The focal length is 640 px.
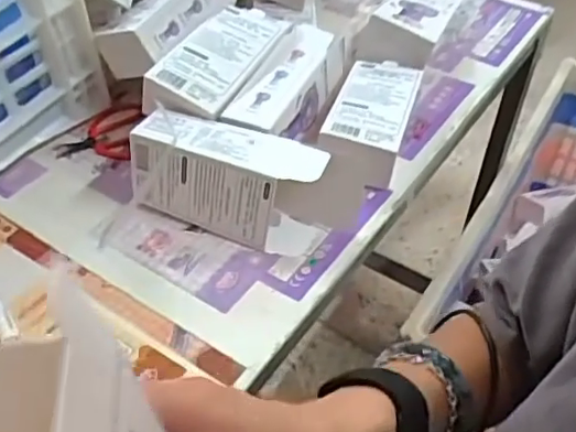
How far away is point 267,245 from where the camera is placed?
0.60 meters

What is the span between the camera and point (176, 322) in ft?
1.81

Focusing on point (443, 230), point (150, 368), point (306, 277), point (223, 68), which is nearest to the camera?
point (150, 368)

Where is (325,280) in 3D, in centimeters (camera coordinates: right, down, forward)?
(3.4, 5.8, 57.4)

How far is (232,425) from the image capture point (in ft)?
0.79

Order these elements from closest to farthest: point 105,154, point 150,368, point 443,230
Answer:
1. point 150,368
2. point 105,154
3. point 443,230

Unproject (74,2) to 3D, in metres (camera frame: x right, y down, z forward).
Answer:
(-0.218, -0.218, 0.661)

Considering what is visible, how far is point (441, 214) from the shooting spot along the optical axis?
159.2 centimetres

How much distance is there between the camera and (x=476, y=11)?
0.91 metres

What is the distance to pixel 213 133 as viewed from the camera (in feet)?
1.99

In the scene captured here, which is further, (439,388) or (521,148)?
(521,148)

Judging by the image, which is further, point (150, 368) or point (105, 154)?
point (105, 154)

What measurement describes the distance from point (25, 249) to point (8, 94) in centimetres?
16.2

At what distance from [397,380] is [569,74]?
3.787 feet

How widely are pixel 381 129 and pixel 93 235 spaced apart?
304mm

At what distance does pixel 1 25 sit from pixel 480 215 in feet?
2.40

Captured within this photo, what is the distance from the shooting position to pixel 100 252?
60.7 centimetres

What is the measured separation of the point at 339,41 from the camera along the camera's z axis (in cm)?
73.1

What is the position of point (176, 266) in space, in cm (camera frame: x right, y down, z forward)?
(-10.3, 4.7, 59.9)

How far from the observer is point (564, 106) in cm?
140.3

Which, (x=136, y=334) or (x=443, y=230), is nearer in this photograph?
(x=136, y=334)

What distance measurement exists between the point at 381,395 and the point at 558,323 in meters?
0.12

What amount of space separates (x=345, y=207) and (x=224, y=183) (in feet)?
0.43
